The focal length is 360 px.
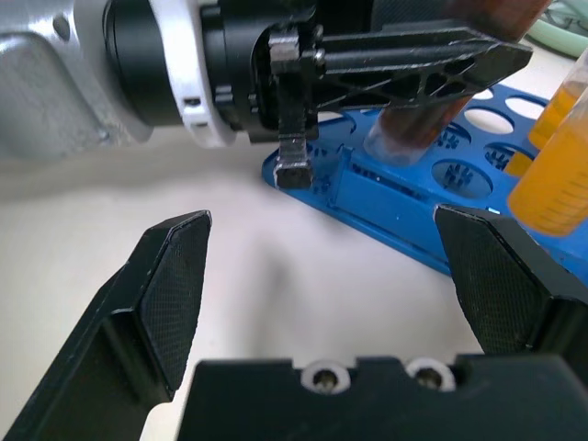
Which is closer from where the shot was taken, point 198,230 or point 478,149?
point 198,230

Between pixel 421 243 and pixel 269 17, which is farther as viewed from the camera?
pixel 421 243

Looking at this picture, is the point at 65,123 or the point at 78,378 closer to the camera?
the point at 78,378

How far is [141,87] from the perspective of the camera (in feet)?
0.391

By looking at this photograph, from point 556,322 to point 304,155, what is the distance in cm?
7.7

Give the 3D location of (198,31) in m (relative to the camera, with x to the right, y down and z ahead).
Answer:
(-0.027, -0.056, 0.108)

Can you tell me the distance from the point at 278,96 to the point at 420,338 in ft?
0.397

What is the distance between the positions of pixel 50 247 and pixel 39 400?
0.479 ft

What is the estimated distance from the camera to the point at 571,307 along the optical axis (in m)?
0.061

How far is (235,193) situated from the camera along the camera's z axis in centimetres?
21.0

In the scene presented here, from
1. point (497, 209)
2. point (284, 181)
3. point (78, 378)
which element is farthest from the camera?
point (497, 209)

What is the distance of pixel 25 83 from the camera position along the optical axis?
10.6cm

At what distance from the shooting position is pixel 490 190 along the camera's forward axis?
0.168 meters

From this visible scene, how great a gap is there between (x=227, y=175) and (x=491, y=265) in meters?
0.166

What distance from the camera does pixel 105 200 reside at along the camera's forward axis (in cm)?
19.6

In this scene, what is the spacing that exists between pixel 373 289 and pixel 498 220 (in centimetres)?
10.1

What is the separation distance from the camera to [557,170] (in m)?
0.129

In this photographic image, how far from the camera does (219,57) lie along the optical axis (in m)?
0.112

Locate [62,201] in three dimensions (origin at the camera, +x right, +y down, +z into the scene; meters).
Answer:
(-0.121, -0.010, 0.192)

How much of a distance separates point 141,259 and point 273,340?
9.6 cm

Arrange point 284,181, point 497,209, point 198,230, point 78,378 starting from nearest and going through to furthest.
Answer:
point 78,378 < point 198,230 < point 284,181 < point 497,209

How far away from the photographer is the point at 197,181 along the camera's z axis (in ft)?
0.695

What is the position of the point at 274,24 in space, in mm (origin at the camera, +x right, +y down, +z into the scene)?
(-5, -58, 107)
